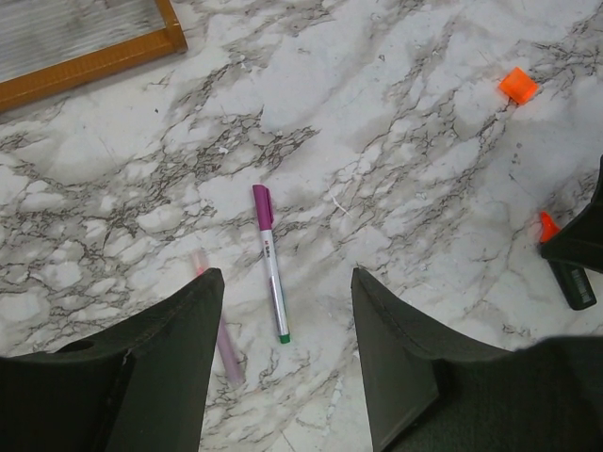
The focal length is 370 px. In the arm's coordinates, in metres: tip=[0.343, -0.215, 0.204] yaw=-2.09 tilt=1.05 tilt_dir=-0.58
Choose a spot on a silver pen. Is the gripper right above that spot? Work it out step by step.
Silver pen: at (273, 282)
Spot straight below the gripper: (274, 287)
Gap right in the picture ≈ -0.001 m
Gap up in the picture ≈ 0.004 m
Picture right, in the arm's axes = (cos(yaw), sin(yaw)) = (cos(-2.09), sin(-2.09)) = (-0.496, -0.868)
Picture up, in the arm's axes = (-sin(yaw), cos(yaw)) = (0.868, -0.496)
Move = gap right × picture right + gap up × picture up = -0.001 × (-0.496, -0.868) + 0.004 × (0.868, -0.496) = (0.004, -0.001) m
New position = tip + move = (0.343, -0.215) + (0.004, -0.001) = (0.347, -0.216) m
Length of the move = √(0.004² + (-0.001)²) = 0.004 m
Lined up (within 0.02 m)? 0.004 < 0.02, so yes
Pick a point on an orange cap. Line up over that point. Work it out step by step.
Orange cap: at (518, 84)
Spot straight below the gripper: (274, 287)
Gap right in the picture ≈ 0.241 m
Gap up in the picture ≈ 0.201 m
Picture right, in the arm's axes = (cos(yaw), sin(yaw)) = (cos(-2.09), sin(-2.09)) = (-0.496, -0.868)
Picture up, in the arm's axes = (-sin(yaw), cos(yaw)) = (0.868, -0.496)
Move = gap right × picture right + gap up × picture up = 0.241 × (-0.496, -0.868) + 0.201 × (0.868, -0.496) = (0.055, -0.309) m
New position = tip + move = (0.343, -0.215) + (0.055, -0.309) = (0.398, -0.524) m
Length of the move = √(0.055² + (-0.309)²) = 0.314 m
Lined up to begin with (within 0.02 m)? 0.314 ≥ 0.02, so no
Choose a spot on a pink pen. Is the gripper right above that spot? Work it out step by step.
Pink pen: at (224, 340)
Spot straight below the gripper: (274, 287)
Gap right in the picture ≈ -0.042 m
Gap up in the picture ≈ -0.045 m
Picture right, in the arm's axes = (cos(yaw), sin(yaw)) = (cos(-2.09), sin(-2.09)) = (-0.496, -0.868)
Picture up, in the arm's axes = (-sin(yaw), cos(yaw)) = (0.868, -0.496)
Move = gap right × picture right + gap up × picture up = -0.042 × (-0.496, -0.868) + (-0.045) × (0.868, -0.496) = (-0.018, 0.059) m
New position = tip + move = (0.343, -0.215) + (-0.018, 0.059) = (0.325, -0.156) m
Length of the move = √((-0.018)² + 0.059²) = 0.062 m
Lined up (within 0.02 m)? 0.062 ≥ 0.02, so no
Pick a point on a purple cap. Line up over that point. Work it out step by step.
Purple cap: at (261, 201)
Spot straight below the gripper: (274, 287)
Gap right in the picture ≈ -0.013 m
Gap up in the picture ≈ 0.075 m
Picture right, in the arm's axes = (cos(yaw), sin(yaw)) = (cos(-2.09), sin(-2.09)) = (-0.496, -0.868)
Picture up, in the arm's axes = (-sin(yaw), cos(yaw)) = (0.868, -0.496)
Move = gap right × picture right + gap up × picture up = -0.013 × (-0.496, -0.868) + 0.075 × (0.868, -0.496) = (0.072, -0.026) m
New position = tip + move = (0.343, -0.215) + (0.072, -0.026) = (0.415, -0.241) m
Length of the move = √(0.072² + (-0.026)²) = 0.077 m
Lined up to begin with (within 0.02 m)? 0.077 ≥ 0.02, so no
